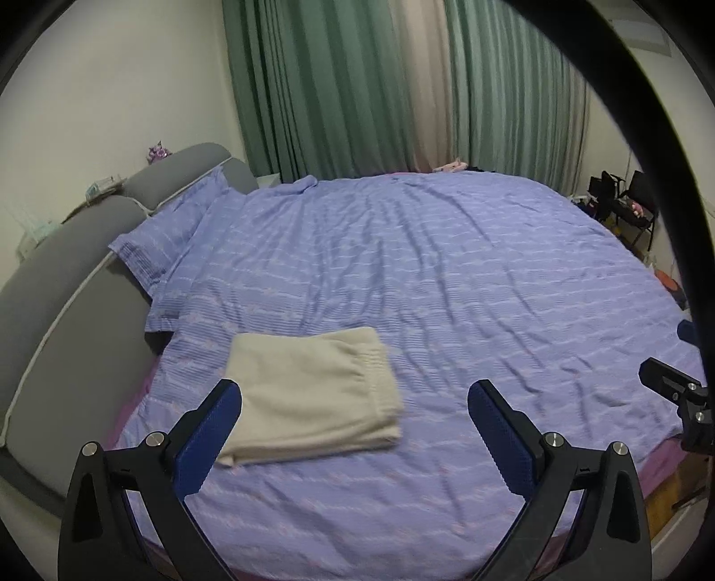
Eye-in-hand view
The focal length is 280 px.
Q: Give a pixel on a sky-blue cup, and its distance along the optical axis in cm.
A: I can't answer that: there isn't a sky-blue cup in the photo.
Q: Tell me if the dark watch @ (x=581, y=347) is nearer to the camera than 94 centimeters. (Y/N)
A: I can't see the dark watch here.
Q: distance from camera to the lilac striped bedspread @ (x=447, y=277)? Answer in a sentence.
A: The depth is 65.4 centimeters.
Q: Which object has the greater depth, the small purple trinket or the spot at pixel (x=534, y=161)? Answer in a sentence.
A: The spot at pixel (x=534, y=161) is deeper.
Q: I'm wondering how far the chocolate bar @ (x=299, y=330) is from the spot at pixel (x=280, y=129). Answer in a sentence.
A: No chocolate bar in view, so I can't say.
